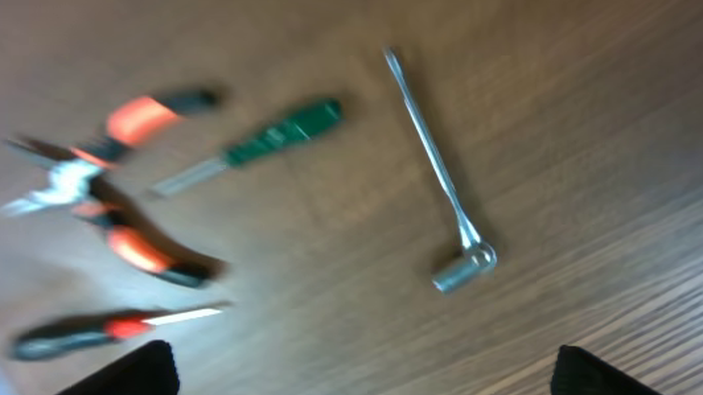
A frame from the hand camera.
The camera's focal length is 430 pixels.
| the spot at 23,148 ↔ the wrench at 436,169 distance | 27.0 centimetres |
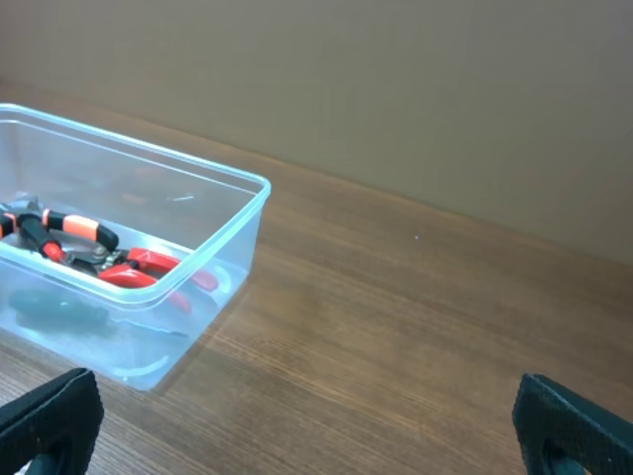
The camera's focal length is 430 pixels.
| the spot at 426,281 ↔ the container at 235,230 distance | 23.8 centimetres |
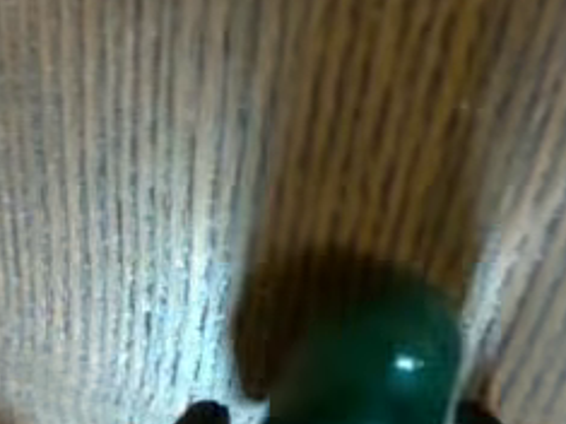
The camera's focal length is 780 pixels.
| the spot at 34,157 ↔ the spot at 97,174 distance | 0.8 centimetres |
